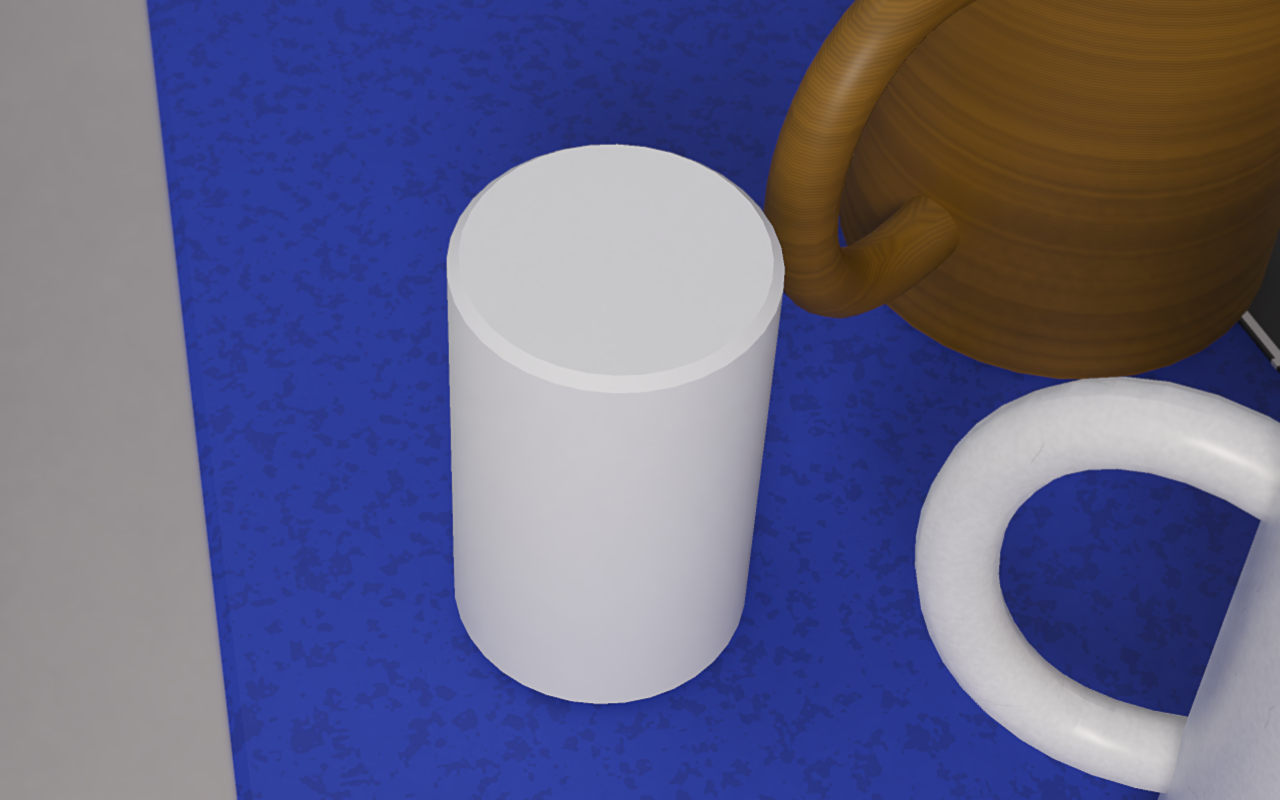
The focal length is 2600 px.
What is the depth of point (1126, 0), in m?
0.335
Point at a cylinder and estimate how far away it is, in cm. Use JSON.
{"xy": [608, 416], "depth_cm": 30.4}
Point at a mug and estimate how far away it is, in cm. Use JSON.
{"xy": [1037, 176], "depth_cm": 36.1}
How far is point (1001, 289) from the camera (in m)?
0.380
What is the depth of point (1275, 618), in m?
0.272
